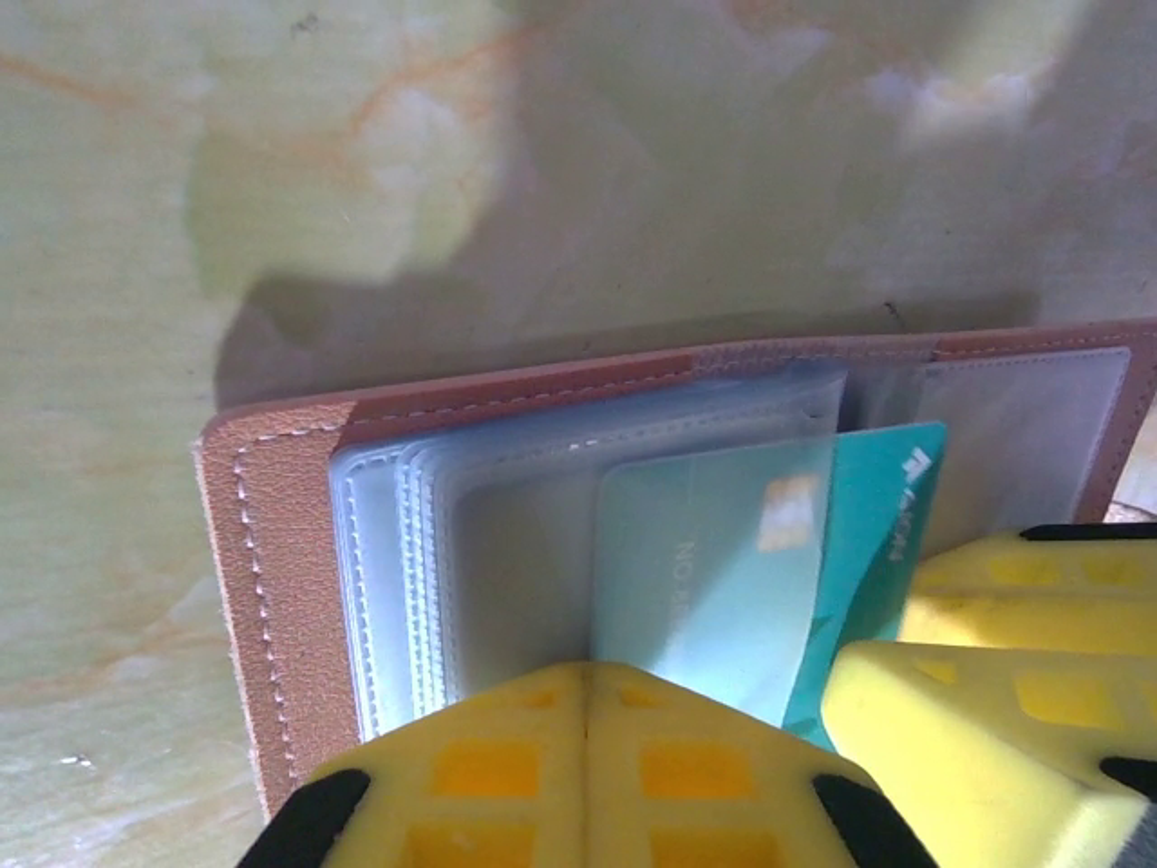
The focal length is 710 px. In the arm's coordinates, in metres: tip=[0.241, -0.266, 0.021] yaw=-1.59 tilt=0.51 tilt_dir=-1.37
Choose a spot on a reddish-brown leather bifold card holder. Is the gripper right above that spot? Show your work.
Reddish-brown leather bifold card holder: pixel (272, 543)
Going straight down, the gripper lands at: (586, 655)
Offset right in the image ~ -0.034 m
Offset up in the image ~ 0.025 m
Image right, in the arm's axes = (cos(yaw), sin(yaw)) = (cos(-1.59), sin(-1.59)) = (-0.019, -1.000)
Image up, in the arm's axes = (-sin(yaw), cos(yaw)) = (1.000, -0.019)
Move = offset right * image right + offset up * image up = -0.034 * (-0.019, -1.000) + 0.025 * (1.000, -0.019) = (0.026, 0.034) m
New position = tip + move = (0.241, -0.266) + (0.026, 0.034) = (0.267, -0.232) m
Distance to move = sqrt(0.026**2 + 0.034**2) = 0.043 m
Lined up (within 0.02 m)? 0.043 >= 0.02, so no
